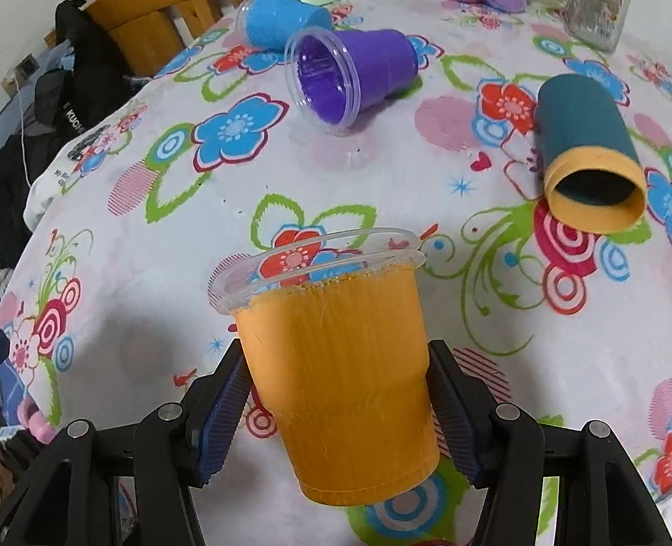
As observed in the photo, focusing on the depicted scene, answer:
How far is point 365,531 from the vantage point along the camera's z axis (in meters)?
0.12

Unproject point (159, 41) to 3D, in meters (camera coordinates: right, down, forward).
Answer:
(-0.468, -0.605, 0.624)

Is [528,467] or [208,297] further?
[208,297]

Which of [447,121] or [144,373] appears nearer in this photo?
[144,373]

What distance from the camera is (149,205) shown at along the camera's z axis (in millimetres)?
231

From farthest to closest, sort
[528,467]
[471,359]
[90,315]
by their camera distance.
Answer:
1. [90,315]
2. [471,359]
3. [528,467]

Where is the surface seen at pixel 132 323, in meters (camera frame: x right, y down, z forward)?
(-0.135, 0.034, 0.189)

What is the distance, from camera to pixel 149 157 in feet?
0.86

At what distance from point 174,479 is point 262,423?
0.10 metres

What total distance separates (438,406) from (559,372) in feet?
0.30

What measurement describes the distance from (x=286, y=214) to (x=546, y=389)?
0.18 m

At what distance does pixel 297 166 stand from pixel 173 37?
30.00 inches

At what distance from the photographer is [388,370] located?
90 millimetres

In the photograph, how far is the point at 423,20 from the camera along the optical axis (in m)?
0.30

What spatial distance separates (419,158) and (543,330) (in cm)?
13.2

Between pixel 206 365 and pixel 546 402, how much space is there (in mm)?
180

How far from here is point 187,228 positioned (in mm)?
213

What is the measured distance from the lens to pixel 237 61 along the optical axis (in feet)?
1.02

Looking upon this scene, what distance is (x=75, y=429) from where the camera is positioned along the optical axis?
6.0 cm

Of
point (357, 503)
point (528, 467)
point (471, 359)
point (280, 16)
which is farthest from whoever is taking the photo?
point (280, 16)

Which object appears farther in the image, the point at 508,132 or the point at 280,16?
the point at 280,16

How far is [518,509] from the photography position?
0.04 meters

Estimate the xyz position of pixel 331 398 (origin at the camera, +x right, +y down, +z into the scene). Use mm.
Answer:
(-1, 35, 87)
